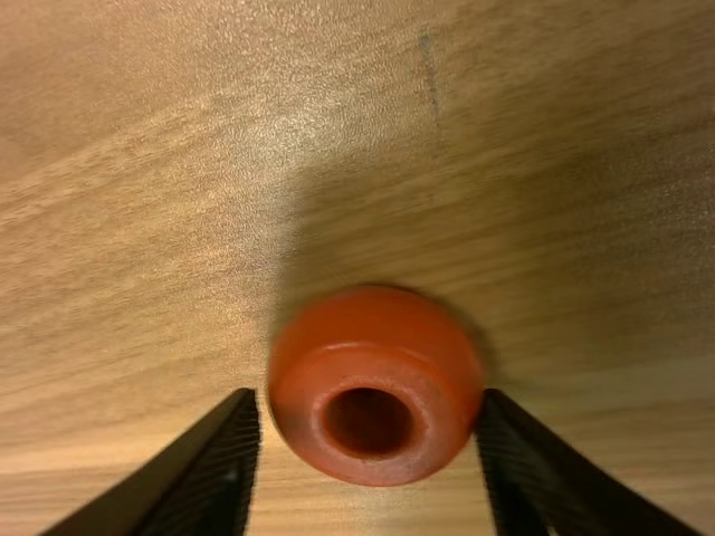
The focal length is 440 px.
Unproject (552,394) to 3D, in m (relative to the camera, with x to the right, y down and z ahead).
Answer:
(0.043, 0.029, 0.097)

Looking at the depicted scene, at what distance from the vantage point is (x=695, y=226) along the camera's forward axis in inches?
3.01

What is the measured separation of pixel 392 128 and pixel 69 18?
58 mm

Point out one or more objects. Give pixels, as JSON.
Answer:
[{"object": "orange ring", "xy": [373, 336]}]

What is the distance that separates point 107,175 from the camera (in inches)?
3.40

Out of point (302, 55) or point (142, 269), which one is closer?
point (302, 55)

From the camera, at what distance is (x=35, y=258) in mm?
98

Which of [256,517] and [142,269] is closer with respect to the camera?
[142,269]

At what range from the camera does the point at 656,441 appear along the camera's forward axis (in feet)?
0.327

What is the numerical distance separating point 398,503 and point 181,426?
64mm

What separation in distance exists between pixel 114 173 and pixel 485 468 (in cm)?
9.1

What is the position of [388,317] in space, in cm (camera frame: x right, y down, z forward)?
(0.5, 0.9, 7.8)

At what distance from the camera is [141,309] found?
10.1 cm

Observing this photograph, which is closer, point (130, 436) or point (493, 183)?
point (493, 183)

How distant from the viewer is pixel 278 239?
88 mm

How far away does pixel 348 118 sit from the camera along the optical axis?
0.248ft

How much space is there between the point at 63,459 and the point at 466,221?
0.140m

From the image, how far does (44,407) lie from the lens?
4.80 inches
